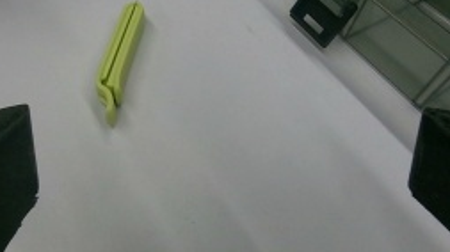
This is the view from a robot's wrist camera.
**Question:** If the photo were rotated a quarter turn clockwise, would the clip end up nearer the bottom or top?
**Answer:** top

**Question:** Placing a thin print of this photo face up on a lightbox and looking down, which side would the clip appear on: left or right?
**Answer:** left

